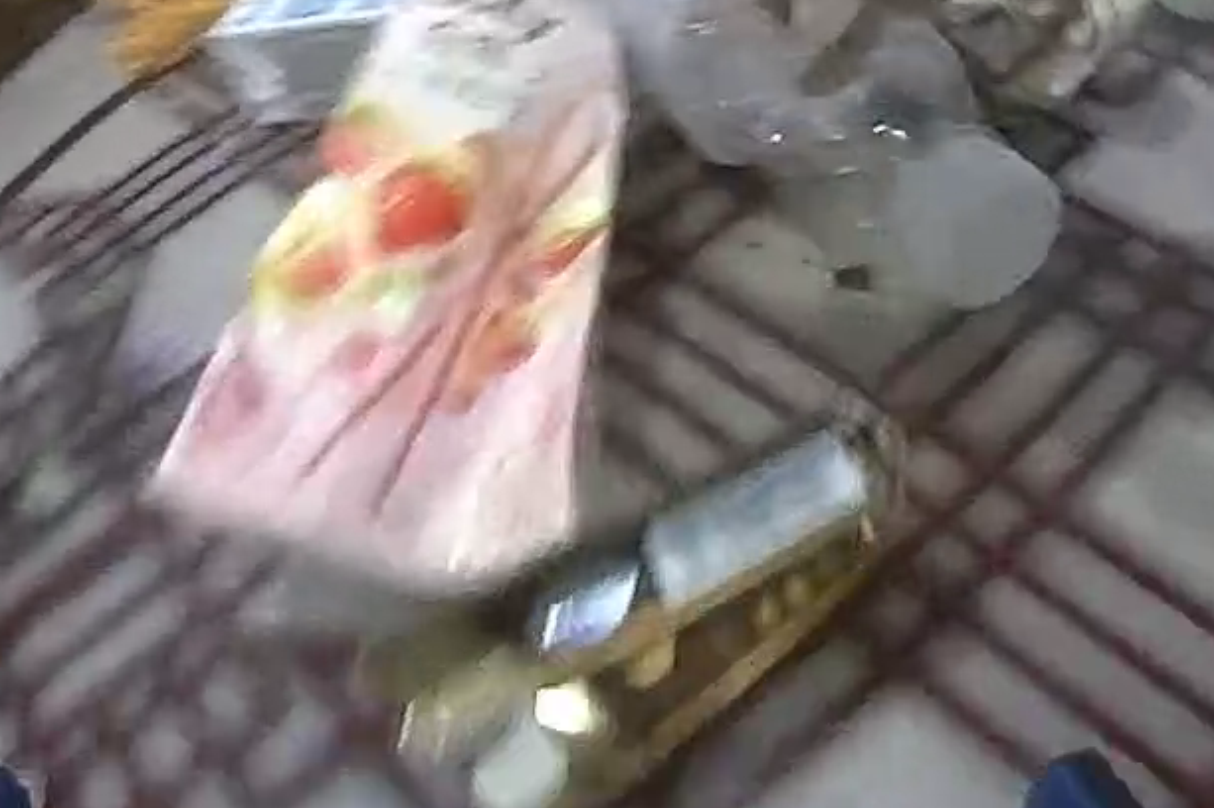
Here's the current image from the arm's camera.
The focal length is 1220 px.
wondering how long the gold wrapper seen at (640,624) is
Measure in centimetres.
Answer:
9.3 centimetres
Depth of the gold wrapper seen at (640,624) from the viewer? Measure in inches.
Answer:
7.0 inches
